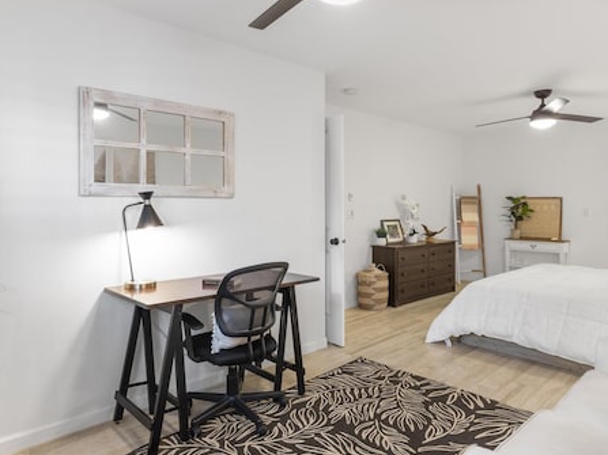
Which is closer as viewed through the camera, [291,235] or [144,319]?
[144,319]

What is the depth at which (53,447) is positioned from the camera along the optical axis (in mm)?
2318

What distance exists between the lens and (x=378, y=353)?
3.68m

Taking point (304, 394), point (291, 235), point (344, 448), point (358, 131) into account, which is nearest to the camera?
point (344, 448)

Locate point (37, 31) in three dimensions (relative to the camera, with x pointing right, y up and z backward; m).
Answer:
(-1.45, 1.07, -2.24)

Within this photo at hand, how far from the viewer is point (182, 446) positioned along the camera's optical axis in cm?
232

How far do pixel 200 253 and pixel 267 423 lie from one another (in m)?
1.18

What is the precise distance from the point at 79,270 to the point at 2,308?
0.40 m

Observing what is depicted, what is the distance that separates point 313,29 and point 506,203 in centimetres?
504

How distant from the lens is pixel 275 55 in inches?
129

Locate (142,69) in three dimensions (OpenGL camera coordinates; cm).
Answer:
(-102, 100, -262)

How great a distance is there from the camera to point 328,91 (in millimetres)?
4363

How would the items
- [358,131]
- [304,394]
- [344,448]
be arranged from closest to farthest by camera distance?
1. [344,448]
2. [304,394]
3. [358,131]

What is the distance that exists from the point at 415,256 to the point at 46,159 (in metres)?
4.32

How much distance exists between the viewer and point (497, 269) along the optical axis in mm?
6712

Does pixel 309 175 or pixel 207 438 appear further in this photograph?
pixel 309 175

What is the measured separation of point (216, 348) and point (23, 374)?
1.03 m

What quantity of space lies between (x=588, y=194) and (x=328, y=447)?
5449 mm

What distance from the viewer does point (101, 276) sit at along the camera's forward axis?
8.29 ft

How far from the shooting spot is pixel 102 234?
2517 millimetres

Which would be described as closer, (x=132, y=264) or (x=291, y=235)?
(x=132, y=264)

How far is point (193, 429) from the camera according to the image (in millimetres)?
2441

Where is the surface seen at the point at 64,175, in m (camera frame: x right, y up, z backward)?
(-1.36, 0.29, -2.37)
